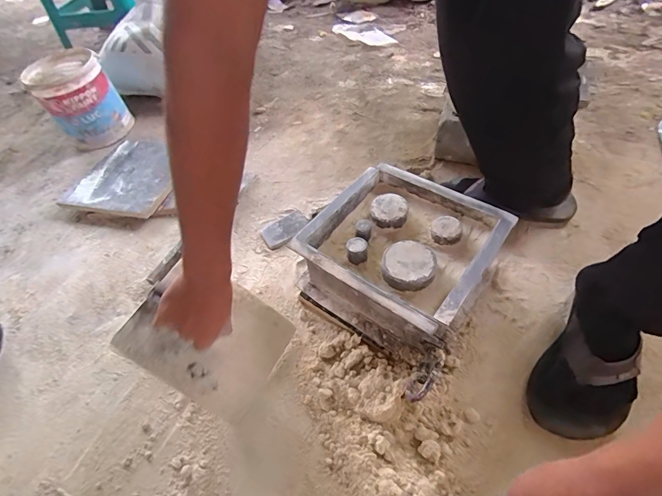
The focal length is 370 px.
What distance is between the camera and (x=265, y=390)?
53.4 cm

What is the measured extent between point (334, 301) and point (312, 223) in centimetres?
13.0

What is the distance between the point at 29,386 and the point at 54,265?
241mm

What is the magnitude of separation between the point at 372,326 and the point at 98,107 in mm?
862

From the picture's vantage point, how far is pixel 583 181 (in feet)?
2.421

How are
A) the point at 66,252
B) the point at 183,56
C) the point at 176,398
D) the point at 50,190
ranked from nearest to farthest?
1. the point at 183,56
2. the point at 176,398
3. the point at 66,252
4. the point at 50,190

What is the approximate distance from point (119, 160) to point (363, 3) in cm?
111.8

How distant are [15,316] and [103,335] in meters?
0.163

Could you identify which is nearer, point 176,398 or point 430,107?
point 176,398

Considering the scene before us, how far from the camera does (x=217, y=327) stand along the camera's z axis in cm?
45.8

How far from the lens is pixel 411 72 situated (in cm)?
107.7

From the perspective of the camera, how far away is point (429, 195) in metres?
0.600

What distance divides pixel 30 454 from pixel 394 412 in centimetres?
49.1

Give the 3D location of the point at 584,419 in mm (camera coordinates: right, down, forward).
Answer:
(313, 211, 458)

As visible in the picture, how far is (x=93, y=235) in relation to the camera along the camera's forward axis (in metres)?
0.749

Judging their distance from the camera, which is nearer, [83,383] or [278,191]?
[83,383]

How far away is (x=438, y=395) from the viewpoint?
50.3 centimetres

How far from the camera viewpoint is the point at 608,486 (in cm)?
25.3

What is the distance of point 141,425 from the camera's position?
513 millimetres

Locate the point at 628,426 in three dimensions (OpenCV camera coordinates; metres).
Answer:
(0.374, 0.224, 0.466)

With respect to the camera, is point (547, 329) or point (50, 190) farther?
point (50, 190)

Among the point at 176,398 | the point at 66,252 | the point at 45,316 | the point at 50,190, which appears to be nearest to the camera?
the point at 176,398

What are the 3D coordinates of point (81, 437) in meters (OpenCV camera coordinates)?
(-0.345, 0.262, 0.504)
